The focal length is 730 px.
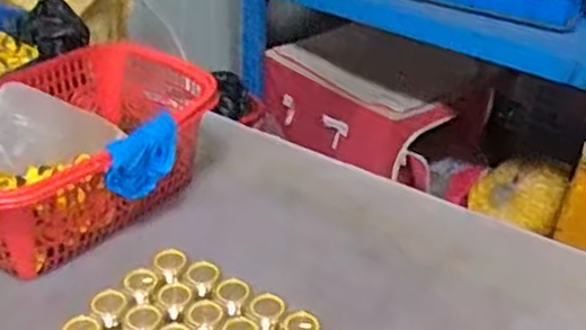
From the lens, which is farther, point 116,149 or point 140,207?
point 140,207

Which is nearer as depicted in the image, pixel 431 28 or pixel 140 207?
pixel 140 207

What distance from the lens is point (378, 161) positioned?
1549 millimetres

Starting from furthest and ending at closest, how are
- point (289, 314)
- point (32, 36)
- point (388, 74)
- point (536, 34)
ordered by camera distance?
point (388, 74) → point (536, 34) → point (32, 36) → point (289, 314)

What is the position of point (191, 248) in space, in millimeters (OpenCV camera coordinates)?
(-99, 81, 713)

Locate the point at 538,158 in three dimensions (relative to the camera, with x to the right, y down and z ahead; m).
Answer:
(0.542, -0.015, 1.617)

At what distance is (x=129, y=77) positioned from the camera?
842 millimetres

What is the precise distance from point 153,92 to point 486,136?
1.128m

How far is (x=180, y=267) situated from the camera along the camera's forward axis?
603 mm

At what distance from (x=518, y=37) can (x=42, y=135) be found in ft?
3.730

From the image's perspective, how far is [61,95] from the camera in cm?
80.2

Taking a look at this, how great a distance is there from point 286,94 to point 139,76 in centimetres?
85.7

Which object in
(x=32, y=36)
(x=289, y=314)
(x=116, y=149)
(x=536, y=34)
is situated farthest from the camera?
(x=536, y=34)

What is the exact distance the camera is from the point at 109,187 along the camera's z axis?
0.655 meters

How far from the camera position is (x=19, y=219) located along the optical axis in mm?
630

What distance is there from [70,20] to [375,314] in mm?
501

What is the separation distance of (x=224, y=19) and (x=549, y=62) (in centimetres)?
72.8

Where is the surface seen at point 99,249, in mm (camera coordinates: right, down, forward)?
(-184, 80, 701)

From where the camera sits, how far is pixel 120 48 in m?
0.822

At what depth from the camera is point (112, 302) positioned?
566mm

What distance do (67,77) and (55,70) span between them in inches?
0.56

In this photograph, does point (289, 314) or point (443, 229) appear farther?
point (443, 229)

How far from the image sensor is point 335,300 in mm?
614
